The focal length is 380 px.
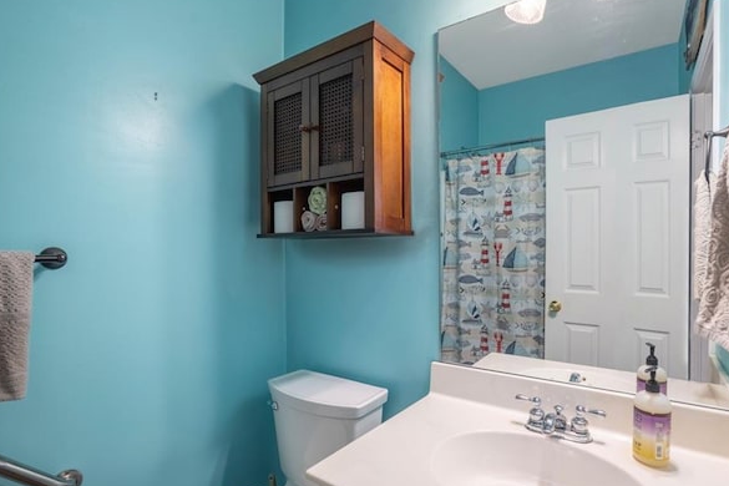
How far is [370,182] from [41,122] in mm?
859

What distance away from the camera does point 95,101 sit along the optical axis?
42.1 inches

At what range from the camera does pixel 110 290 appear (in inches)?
42.9

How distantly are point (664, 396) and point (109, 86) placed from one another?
1558 millimetres

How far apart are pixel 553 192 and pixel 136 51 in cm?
127

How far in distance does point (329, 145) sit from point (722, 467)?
1.17 meters

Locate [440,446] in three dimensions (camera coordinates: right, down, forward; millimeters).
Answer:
(164, 440, 811)

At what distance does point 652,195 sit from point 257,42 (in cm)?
141

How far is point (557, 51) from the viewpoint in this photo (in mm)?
1005

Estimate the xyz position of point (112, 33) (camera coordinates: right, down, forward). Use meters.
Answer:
(-0.72, -0.60, 1.10)

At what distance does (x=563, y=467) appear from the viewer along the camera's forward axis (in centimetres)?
80

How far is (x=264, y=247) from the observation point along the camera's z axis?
1.51m

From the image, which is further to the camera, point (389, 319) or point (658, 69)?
point (389, 319)

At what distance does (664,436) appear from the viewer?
708 mm

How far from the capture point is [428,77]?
120 cm

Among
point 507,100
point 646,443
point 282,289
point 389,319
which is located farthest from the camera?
point 282,289

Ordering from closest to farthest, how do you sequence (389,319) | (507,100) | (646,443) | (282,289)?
(646,443) → (507,100) → (389,319) → (282,289)

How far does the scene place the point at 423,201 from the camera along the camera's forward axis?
1204 mm

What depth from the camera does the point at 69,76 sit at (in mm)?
1023

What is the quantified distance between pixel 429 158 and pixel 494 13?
44cm

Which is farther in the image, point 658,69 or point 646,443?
point 658,69

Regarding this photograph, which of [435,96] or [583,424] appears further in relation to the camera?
[435,96]

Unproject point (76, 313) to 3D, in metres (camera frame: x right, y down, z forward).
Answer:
(-0.78, 0.19, 1.03)
